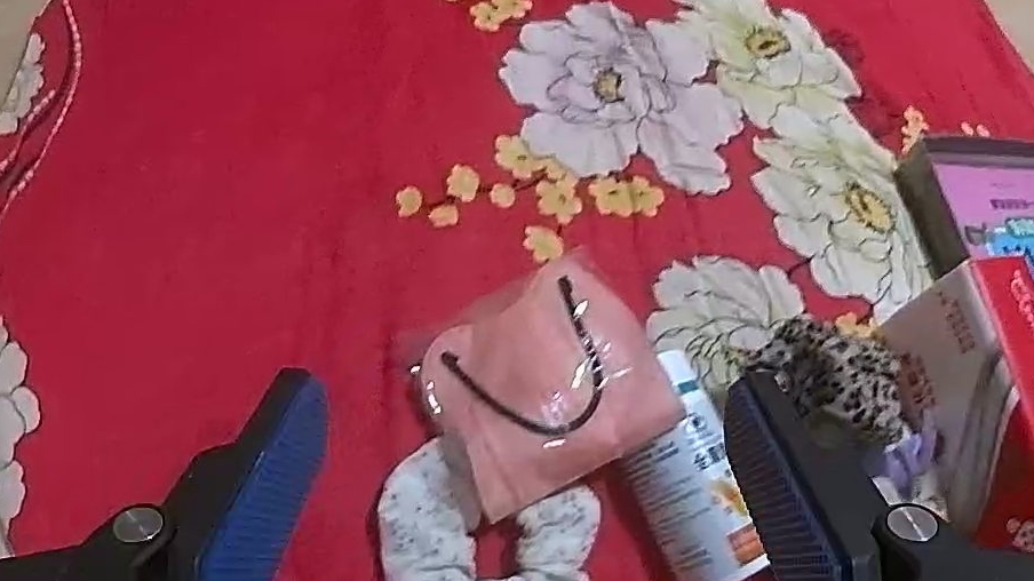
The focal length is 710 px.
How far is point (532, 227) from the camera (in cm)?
37.8
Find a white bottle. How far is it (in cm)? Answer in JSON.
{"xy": [687, 499], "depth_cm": 27.1}
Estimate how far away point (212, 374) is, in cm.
28.8
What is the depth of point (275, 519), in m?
0.090
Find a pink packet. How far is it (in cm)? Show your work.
Location: (546, 396)
Endpoints: (441, 437), (644, 329)
Apparent size = sqrt((644 - 441)**2 + (437 - 329)**2) = 230 px
Actual size ~ 9.7 cm
Distance = focal length * actual size / apparent size = 710 * 9.7 / 230 = 29.9 cm
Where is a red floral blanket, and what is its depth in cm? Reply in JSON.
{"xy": [316, 98], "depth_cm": 39.7}
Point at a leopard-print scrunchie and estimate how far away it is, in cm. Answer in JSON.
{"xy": [833, 387], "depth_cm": 28.4}
